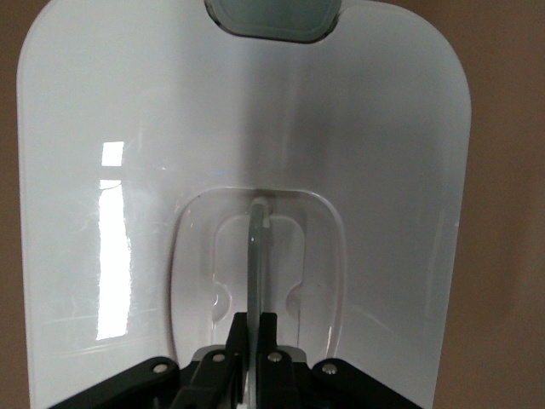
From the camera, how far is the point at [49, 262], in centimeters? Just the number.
17.6
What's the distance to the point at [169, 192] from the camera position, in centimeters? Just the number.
18.5
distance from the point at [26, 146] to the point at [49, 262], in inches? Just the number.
2.4
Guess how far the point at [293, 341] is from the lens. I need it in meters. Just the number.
0.208
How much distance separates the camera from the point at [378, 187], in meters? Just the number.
0.202
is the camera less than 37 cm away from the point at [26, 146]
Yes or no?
yes
